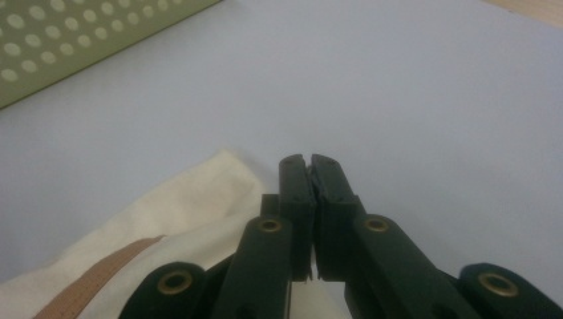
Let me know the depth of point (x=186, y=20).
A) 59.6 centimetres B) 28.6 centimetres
B) 28.6 centimetres
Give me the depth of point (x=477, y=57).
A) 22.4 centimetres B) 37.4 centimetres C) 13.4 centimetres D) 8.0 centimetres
A) 22.4 centimetres
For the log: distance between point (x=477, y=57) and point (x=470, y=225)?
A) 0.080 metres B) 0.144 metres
B) 0.144 metres
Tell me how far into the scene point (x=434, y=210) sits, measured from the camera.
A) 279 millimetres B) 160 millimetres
B) 160 millimetres
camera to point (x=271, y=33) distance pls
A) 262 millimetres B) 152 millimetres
A) 262 millimetres
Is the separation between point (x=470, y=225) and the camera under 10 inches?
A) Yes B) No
A) Yes
